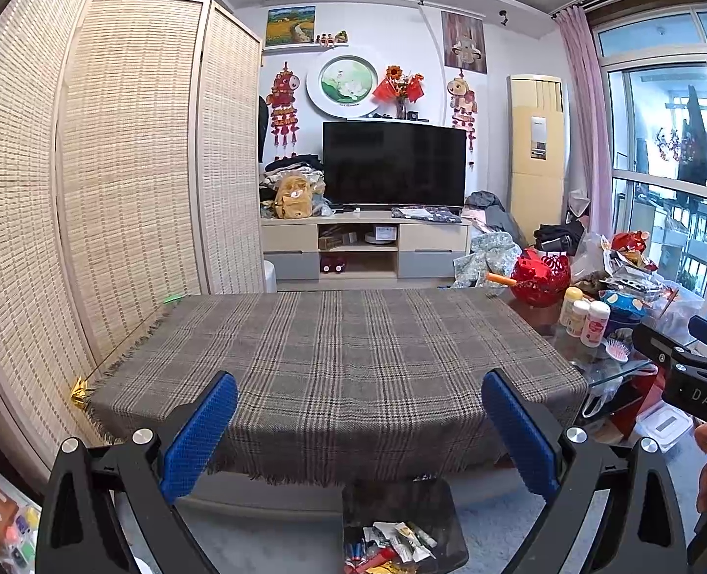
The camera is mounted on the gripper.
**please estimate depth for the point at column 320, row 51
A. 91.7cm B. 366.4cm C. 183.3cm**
C

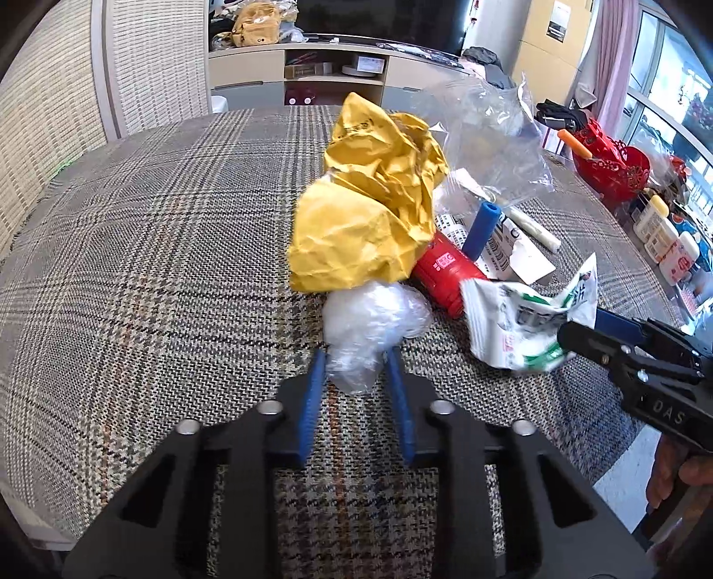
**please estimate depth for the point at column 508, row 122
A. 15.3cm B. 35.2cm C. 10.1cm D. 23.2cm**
C

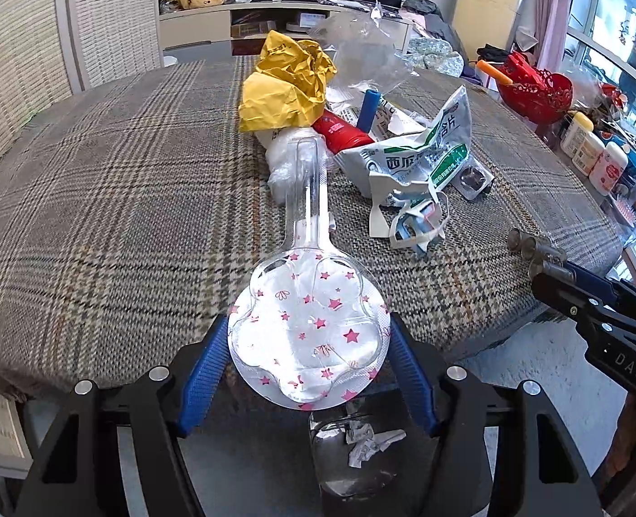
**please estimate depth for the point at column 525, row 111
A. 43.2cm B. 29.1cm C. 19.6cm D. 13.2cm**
A

